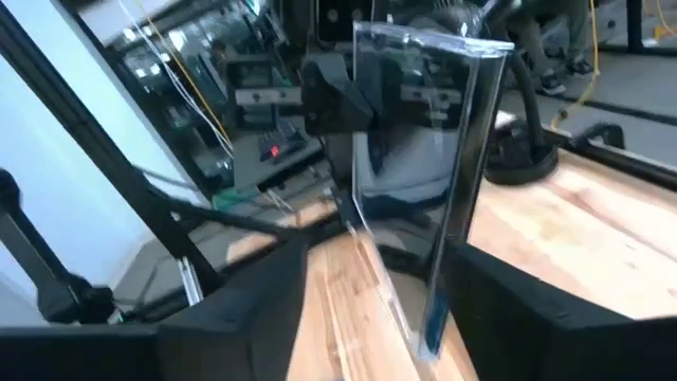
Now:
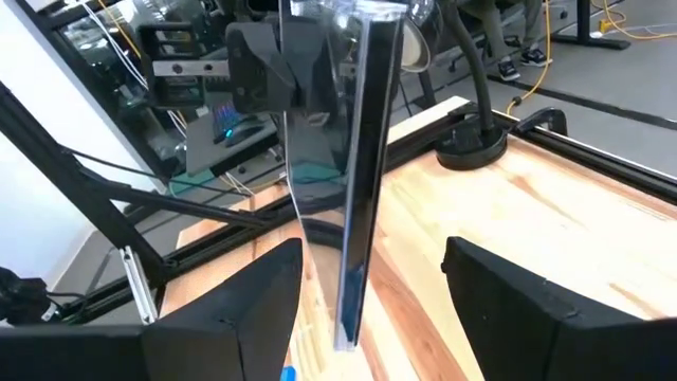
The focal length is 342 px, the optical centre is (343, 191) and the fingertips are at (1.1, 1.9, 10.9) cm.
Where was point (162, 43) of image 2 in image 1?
[244, 76]
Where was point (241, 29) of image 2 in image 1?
[317, 61]
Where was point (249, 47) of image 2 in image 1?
[323, 76]
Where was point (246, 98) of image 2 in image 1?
[317, 122]
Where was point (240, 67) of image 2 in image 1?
[313, 94]
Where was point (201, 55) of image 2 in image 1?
[275, 82]
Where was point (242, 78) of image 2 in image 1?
[314, 104]
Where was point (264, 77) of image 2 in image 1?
[337, 103]
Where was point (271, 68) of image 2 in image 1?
[344, 95]
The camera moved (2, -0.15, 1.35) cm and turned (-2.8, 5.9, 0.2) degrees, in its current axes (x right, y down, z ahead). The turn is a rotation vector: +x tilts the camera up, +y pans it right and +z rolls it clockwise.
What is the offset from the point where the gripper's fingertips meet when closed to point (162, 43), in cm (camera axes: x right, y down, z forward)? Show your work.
In image 1: (244, 76)
Lens distortion: small
Without the rotation = (244, 76) rotated by (2.8, -5.9, -0.2) degrees = (202, 53)
Disparity in x = 202 - 162 = 40 px
Pixels from centre = 202 - 343 = -141 px
Depth = (focal length * move right - pixels from centre * move ahead) / disparity = (342 * 2 - (-141) * 1.35) / 40 = (684 - (-190.35)) / 40 = 874.35 / 40 = 21.9 cm
Right of the camera: about -11.8 cm
Down from the camera: about -9.6 cm
Offset = (right, down, depth) - fingertips = (-11.8, -9.6, 21.9) - (1.1, 1.9, 10.9) = (-12.9, -11.5, 11.0) cm
Between the fingers? no
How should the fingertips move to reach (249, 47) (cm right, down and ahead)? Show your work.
In image 1: (323, 76)
Lens distortion: small
Without the rotation = (323, 76) rotated by (2.8, -5.9, -0.2) degrees = (286, 56)
Disparity in x = 286 - 249 = 37 px
Pixels from centre = 286 - 343 = -57 px
Depth = (focal length * move right - pixels from centre * move ahead) / disparity = (342 * 2 - (-57) * 1.35) / 37 = (684 - (-76.95)) / 37 = 760.95 / 37 = 20.6 cm
Right of the camera: about -5.8 cm
Down from the camera: about -8.8 cm
Offset = (right, down, depth) - fingertips = (-5.8, -8.8, 20.6) - (1.1, 1.9, 10.9) = (-6.9, -10.7, 9.7) cm
Between the fingers? no
